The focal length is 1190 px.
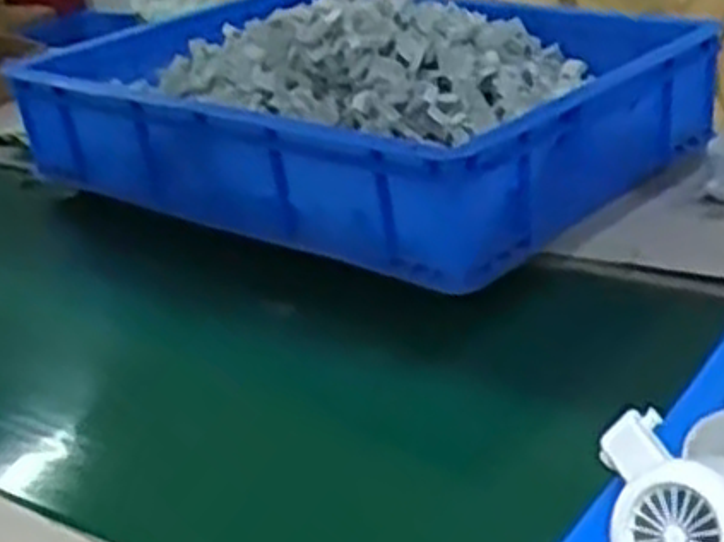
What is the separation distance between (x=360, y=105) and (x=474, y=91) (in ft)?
0.344

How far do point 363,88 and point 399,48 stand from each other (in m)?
0.047

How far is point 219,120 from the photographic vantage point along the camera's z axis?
3.232 feet

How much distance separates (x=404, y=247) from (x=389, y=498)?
0.885 ft

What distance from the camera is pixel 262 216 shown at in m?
0.976

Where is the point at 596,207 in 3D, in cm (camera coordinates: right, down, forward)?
(19.6, -5.3, 98.2)

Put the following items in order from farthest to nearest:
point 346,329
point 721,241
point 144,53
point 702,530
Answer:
1. point 144,53
2. point 346,329
3. point 721,241
4. point 702,530

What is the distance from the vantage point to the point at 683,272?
924 mm

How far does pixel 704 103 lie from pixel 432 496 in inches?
17.32

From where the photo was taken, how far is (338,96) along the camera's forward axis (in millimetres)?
1053

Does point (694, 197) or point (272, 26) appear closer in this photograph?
point (694, 197)

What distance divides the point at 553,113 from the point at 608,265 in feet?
0.420

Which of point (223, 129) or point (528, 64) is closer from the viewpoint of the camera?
point (223, 129)

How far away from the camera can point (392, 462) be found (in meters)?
1.040

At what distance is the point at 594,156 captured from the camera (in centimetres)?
95.9

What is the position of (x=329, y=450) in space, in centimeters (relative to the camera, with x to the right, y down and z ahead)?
(-2.8, 15.8, 105.8)

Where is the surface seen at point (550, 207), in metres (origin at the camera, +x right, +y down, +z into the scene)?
(0.148, -0.050, 0.924)

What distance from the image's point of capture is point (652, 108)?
1008 millimetres

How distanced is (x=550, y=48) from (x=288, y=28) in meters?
0.254

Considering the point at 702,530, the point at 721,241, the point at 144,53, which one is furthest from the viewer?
the point at 144,53

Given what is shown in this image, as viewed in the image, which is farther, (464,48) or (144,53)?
(144,53)

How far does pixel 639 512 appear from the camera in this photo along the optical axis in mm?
443

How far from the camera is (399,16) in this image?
1076 mm
